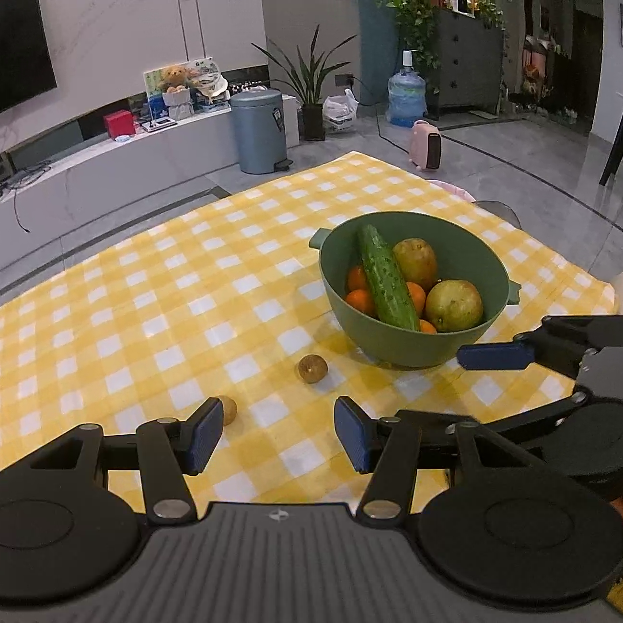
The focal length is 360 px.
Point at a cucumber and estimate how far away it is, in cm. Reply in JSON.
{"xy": [389, 291], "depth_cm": 31.7}
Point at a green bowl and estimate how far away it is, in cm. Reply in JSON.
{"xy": [464, 256], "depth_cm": 37.0}
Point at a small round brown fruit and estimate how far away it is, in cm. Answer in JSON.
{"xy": [312, 368], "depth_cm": 32.5}
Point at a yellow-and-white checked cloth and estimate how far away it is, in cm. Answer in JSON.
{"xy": [211, 301], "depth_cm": 43.0}
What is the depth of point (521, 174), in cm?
160.6
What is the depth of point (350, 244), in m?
0.391
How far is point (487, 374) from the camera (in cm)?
32.0
